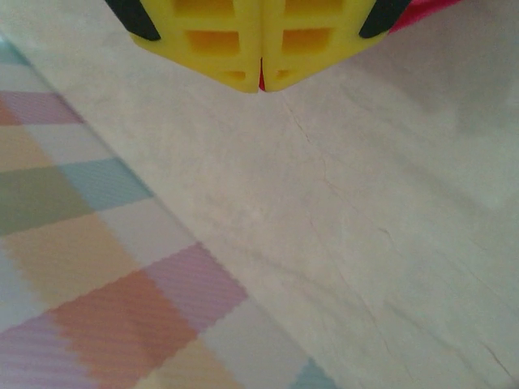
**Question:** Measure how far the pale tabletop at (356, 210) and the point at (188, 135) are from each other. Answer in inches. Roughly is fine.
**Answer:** 8 inches.

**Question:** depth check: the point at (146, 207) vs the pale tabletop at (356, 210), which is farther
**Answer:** The point at (146, 207).

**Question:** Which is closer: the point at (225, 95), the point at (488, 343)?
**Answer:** The point at (488, 343).

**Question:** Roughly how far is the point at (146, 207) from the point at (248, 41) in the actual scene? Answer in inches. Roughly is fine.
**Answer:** 14 inches.

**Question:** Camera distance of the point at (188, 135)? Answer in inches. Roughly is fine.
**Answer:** 14 inches.

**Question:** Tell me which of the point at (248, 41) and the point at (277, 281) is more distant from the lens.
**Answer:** The point at (277, 281).

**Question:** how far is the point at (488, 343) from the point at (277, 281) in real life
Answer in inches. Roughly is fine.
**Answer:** 7 inches.

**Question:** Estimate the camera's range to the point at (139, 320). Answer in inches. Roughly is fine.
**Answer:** 11 inches.

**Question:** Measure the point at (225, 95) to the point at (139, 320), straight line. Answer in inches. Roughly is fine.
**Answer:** 9 inches.

